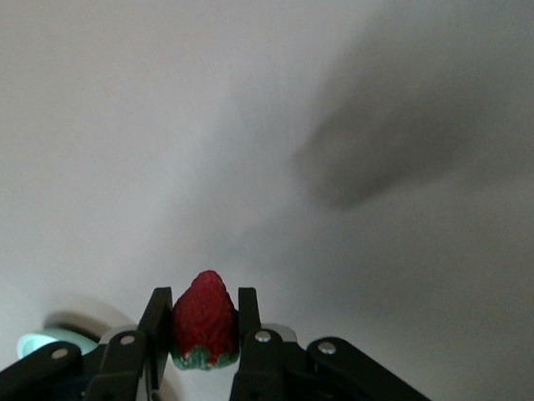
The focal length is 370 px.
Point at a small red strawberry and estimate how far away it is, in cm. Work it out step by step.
Pixel: (204, 315)
Edges: (205, 271), (205, 369)
Span in the image = 369 − 271 = 98 px
True span ≈ 4.0 cm
Distance = focal length × true span / span in the image = 370 × 4.0 / 98 = 15.1 cm
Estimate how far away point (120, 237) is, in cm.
28.4
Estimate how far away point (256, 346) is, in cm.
11.2
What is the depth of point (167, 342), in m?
0.143
